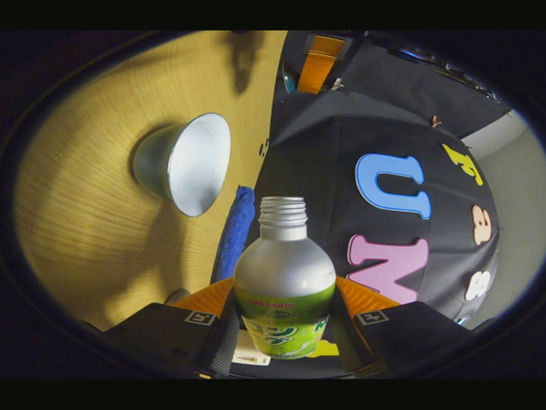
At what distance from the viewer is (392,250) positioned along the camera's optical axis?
0.440m

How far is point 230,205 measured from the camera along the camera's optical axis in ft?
1.231

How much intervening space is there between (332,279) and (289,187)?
0.509 meters

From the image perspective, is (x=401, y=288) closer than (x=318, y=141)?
Yes

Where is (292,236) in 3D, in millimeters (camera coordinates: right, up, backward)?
(11, -21, -105)

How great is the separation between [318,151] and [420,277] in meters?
0.601

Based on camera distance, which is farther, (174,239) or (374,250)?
(374,250)

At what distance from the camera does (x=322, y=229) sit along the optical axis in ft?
1.697

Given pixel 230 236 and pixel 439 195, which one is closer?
pixel 230 236

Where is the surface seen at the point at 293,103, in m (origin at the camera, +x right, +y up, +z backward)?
(0.070, 0.430, -0.573)

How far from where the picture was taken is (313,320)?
9.4 centimetres

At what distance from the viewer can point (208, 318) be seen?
0.244 ft

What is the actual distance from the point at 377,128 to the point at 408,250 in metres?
0.500

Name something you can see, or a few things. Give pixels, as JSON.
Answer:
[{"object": "uncapped water bottle", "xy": [284, 285]}]

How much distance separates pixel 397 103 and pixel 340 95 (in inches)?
8.94

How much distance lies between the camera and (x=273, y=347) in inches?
3.87

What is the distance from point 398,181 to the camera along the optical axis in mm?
511

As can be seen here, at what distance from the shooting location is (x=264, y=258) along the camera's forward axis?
100 millimetres
